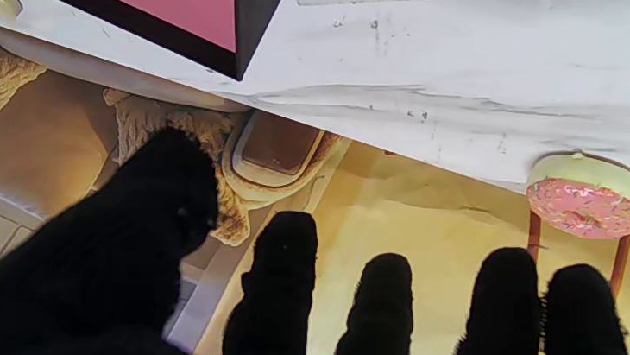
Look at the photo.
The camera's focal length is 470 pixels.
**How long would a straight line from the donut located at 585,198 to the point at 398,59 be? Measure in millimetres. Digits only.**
172

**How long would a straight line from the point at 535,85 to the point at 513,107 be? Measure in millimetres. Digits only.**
34

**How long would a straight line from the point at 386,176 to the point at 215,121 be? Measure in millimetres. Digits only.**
252

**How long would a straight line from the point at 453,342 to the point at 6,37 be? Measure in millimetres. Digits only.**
818

